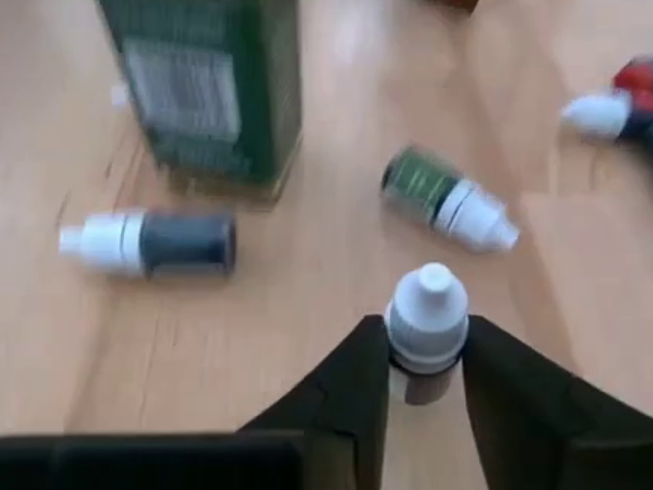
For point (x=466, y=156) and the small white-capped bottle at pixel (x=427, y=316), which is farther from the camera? point (x=466, y=156)
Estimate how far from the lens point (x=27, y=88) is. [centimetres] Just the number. 21.1
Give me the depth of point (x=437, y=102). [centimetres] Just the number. 21.3
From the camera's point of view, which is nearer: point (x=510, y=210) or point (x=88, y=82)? point (x=510, y=210)
